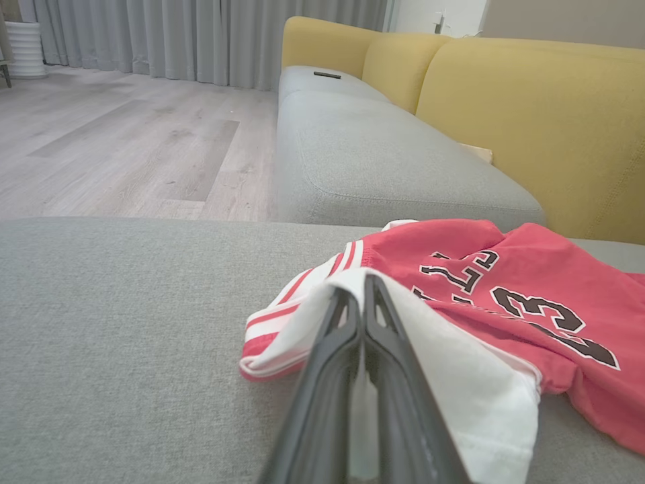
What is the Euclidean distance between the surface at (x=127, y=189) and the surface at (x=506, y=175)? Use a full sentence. The vector from the surface at (x=127, y=189) to the surface at (x=506, y=175) has a length of 123 centimetres.
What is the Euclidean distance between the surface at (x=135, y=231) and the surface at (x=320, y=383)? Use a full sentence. The vector from the surface at (x=135, y=231) to the surface at (x=320, y=383) has a length of 35 centimetres.
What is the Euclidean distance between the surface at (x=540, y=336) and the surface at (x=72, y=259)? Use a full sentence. The vector from the surface at (x=540, y=336) to the surface at (x=72, y=259) has a length of 37 centimetres.
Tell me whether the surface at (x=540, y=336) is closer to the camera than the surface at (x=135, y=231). yes
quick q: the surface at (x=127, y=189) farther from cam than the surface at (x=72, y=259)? yes
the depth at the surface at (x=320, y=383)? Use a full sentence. The camera is separated from the surface at (x=320, y=383) by 7 centimetres.
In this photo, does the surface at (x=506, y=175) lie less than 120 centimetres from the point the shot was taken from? yes
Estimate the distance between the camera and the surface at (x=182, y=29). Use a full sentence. The distance from the camera to the surface at (x=182, y=29) is 315 centimetres.
